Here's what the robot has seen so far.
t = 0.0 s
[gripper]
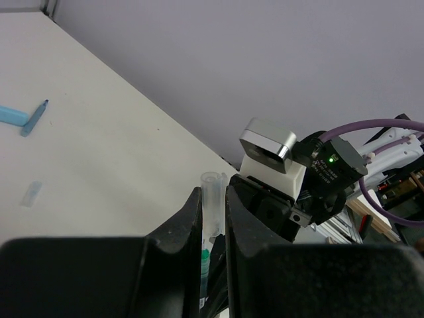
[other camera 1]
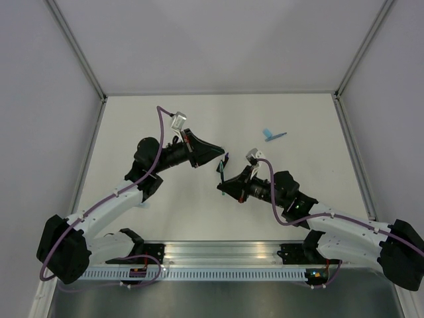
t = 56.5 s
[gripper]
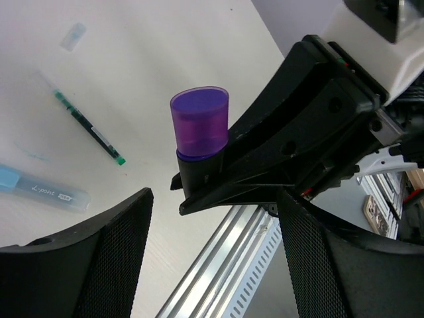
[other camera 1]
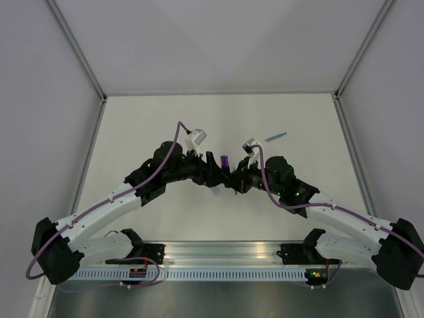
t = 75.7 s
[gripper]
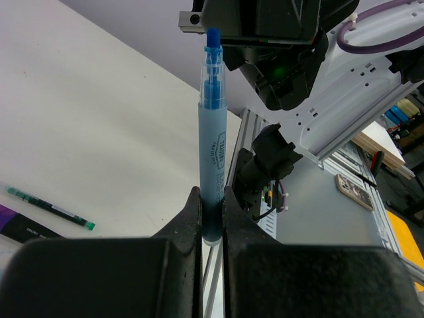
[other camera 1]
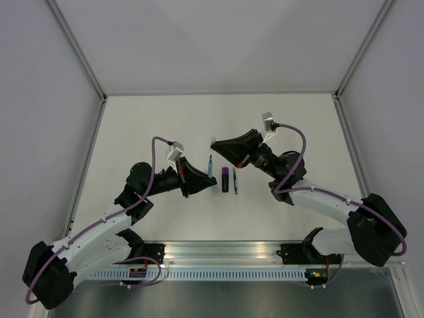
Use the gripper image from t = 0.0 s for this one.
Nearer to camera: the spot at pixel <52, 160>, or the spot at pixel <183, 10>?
spot at pixel <52, 160>
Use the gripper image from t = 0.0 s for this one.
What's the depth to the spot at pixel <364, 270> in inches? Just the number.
1.3
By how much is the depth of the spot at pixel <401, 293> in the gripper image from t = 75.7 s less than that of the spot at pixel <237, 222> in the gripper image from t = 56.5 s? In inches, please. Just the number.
16.4
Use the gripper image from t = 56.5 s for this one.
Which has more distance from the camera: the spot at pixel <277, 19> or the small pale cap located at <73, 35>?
spot at pixel <277, 19>
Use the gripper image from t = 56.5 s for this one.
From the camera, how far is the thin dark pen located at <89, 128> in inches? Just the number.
12.5
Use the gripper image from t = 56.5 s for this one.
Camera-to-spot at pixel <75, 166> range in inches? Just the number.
12.0
